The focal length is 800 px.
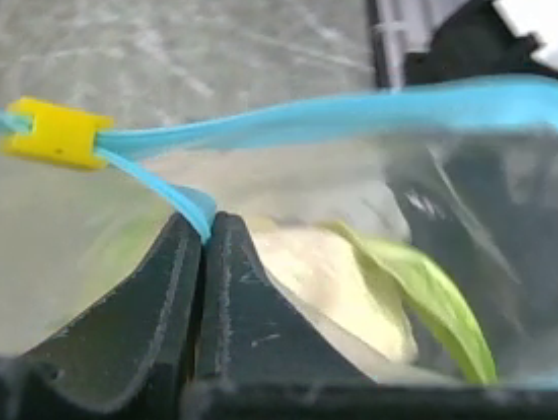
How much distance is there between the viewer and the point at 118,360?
0.081 m

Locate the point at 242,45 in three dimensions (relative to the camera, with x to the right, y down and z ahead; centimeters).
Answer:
(-3.2, -14.3, 68.0)

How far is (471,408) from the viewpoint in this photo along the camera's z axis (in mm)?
34

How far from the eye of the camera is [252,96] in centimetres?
65.3

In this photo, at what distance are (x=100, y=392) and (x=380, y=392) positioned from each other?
42mm

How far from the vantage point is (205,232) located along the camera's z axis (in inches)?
5.19

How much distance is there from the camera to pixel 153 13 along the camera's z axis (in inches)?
26.89

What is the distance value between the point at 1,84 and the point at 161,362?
23.13 inches

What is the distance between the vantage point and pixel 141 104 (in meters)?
0.629

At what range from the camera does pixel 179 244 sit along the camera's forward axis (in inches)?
4.83

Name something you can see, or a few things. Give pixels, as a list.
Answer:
- zipper (410, 108)

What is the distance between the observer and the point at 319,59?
2.248 feet

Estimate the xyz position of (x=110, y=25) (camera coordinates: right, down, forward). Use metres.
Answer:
(-0.145, -0.159, 0.668)
